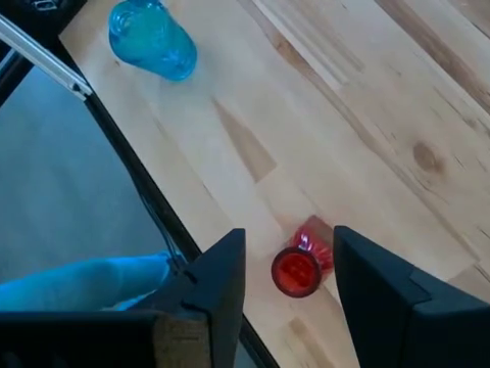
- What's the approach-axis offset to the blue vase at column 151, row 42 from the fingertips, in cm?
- 25.9 centimetres.
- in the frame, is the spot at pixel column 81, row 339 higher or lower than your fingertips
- Lower.
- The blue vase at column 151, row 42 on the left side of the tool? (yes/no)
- Yes.
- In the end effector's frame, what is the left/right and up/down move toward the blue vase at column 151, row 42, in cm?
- Left 11.7 centimetres, then up 7.2 centimetres.
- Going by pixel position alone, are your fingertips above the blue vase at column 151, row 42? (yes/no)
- No.
